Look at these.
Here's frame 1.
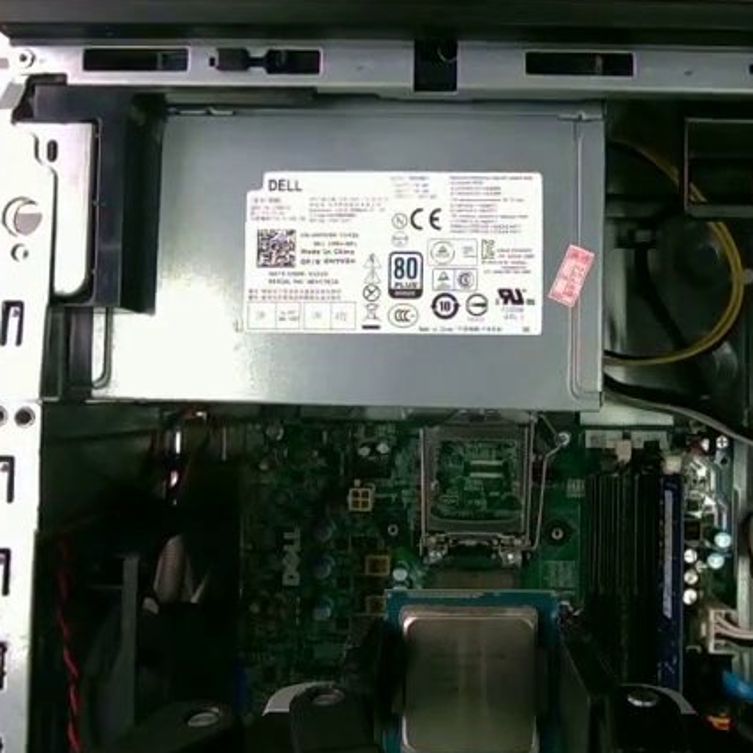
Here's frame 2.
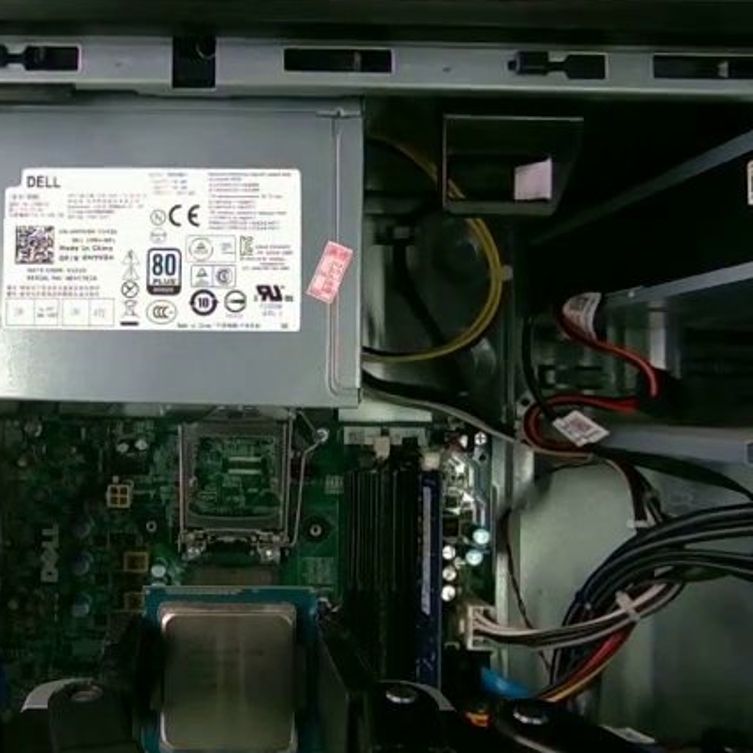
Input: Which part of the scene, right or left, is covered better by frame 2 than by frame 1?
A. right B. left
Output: A
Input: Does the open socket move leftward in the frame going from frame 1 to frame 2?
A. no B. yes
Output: B
